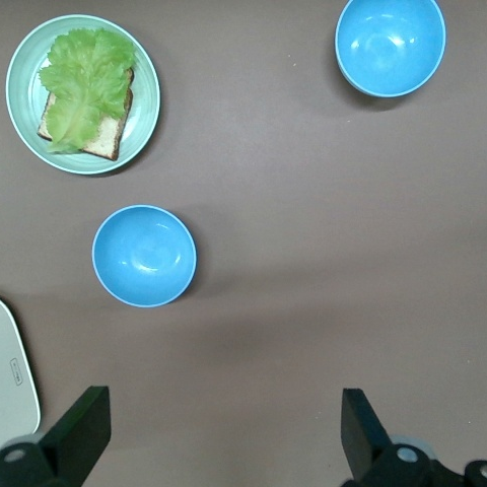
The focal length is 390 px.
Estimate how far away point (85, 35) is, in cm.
50.3
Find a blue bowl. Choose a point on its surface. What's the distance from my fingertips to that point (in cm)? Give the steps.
Where the fingertips would meet: pixel (228, 396), depth ≈ 16.4 cm
Blue bowl: pixel (390, 41), depth ≈ 51.7 cm
Ahead = object depth - fingertip depth = 51.7 - 16.4 = 35.3 cm
Right of the fingertips ≈ 19.2 cm
Down from the fingertips ≈ -33.7 cm
Straight-line distance = √(ahead² + right² + down²) = √(35.3² + 19.2² + (-33.7)²) = 52.4 cm
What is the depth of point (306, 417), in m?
0.596
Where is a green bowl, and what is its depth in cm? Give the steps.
Pixel: (27, 95)
Opposite edges: (26, 37), (139, 151)
Size in pixels = √((139 - 26)² + (151 - 37)²) = 161 px
Real size ≈ 20.2 cm
Distance = focal length · real size / size in pixels = 390 · 20.2 / 161 = 48.9 cm
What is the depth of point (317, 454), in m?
0.605
